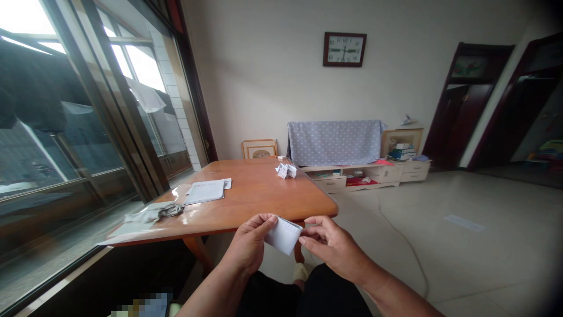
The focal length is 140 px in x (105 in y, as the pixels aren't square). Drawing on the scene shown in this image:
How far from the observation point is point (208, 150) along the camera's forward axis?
1.701 metres

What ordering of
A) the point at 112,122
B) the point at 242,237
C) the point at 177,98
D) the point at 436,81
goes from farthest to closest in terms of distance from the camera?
the point at 436,81, the point at 177,98, the point at 112,122, the point at 242,237

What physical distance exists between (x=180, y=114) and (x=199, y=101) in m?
0.307

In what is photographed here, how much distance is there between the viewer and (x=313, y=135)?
1834 millimetres

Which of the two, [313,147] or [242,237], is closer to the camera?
[242,237]

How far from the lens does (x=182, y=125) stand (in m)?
1.662

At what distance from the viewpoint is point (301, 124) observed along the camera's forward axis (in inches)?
69.07

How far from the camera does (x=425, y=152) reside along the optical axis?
117.24 inches

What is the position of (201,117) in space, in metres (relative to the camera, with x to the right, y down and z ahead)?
(-0.889, -0.660, 1.536)

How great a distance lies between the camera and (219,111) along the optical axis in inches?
72.12

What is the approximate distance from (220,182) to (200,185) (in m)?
0.107

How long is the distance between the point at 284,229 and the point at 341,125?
195.0 cm

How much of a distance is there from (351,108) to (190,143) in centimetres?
229.3

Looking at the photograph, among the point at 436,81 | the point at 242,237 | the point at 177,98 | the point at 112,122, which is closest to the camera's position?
the point at 242,237

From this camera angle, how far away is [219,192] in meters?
0.716

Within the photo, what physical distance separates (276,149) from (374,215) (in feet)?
5.153

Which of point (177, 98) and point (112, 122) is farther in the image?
point (177, 98)

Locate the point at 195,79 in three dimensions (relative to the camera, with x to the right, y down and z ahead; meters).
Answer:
(-0.886, -1.115, 1.423)

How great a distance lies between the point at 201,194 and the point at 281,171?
45.5cm

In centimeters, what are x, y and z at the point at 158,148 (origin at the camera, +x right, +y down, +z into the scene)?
(-277.6, -41.7, 313.3)

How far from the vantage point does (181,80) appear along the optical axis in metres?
1.334

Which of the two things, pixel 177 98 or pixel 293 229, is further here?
pixel 177 98

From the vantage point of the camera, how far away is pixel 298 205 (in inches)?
22.18
